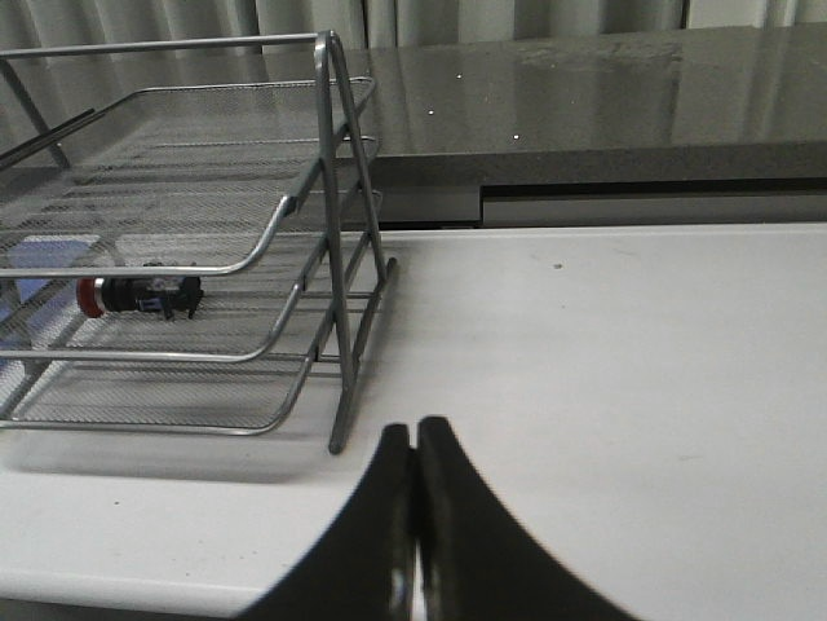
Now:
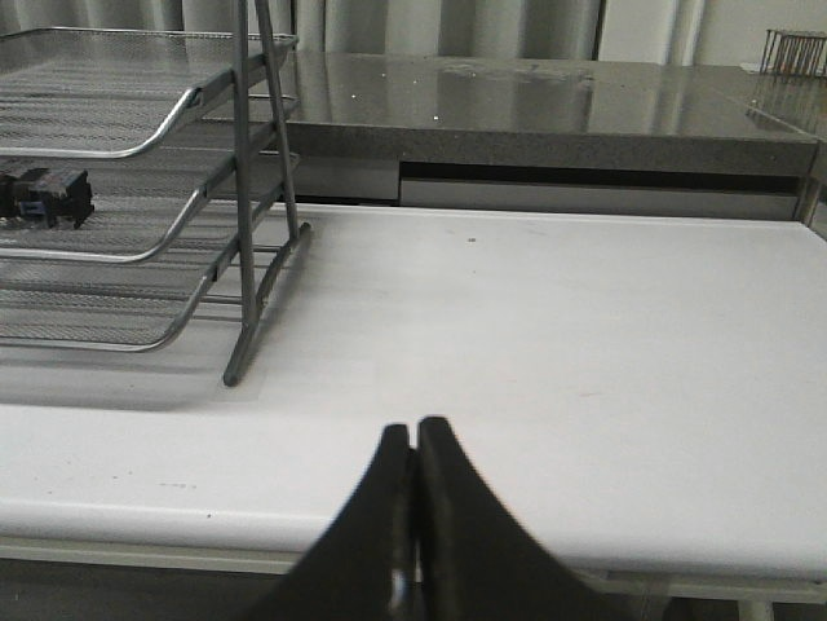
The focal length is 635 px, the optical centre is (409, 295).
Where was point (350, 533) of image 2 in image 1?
on the gripper
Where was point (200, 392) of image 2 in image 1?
[310, 461]
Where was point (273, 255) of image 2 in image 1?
[365, 302]
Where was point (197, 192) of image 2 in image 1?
[295, 287]
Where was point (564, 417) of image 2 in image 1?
[661, 486]
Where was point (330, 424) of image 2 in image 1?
hidden
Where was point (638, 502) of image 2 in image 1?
[741, 588]
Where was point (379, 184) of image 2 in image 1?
[461, 206]
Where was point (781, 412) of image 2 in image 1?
out of view
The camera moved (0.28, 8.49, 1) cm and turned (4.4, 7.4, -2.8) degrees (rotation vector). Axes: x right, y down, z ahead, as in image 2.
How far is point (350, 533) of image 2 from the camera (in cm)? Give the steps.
In image 1: it moves with the camera, so can't triangulate
Depth by eye ≈ 7.8 cm
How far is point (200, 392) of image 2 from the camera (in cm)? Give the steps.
In image 1: (310, 461)
Lens distortion: small
Corrected for the turn = (310, 461) rotated by (-4.4, -7.4, 2.8) degrees = (211, 513)
Shift in y = 513 - 392 = 121 px
Pixels from centre = 513 - 295 = 218 px
Depth = (focal length * move down - pixels from centre * move ahead) / shift = (635 * 8.49 - 218 * 1) / 121 = (5391.15 - 218) / 121 = 5173.15 / 121 = 42.8 cm
